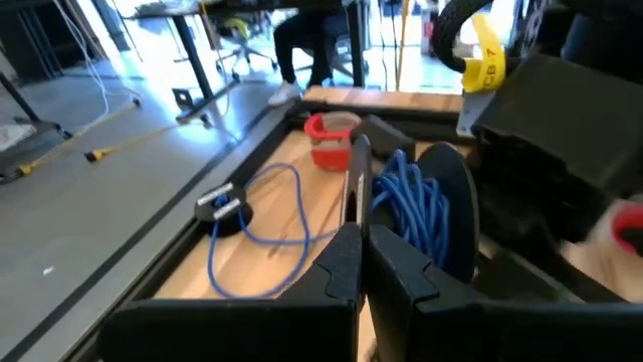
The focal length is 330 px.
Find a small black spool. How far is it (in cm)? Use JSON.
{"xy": [211, 214], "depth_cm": 40.5}
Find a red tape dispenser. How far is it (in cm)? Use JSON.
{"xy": [329, 137], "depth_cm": 45.9}
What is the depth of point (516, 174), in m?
0.149
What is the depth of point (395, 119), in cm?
56.3
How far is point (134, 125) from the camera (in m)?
2.903
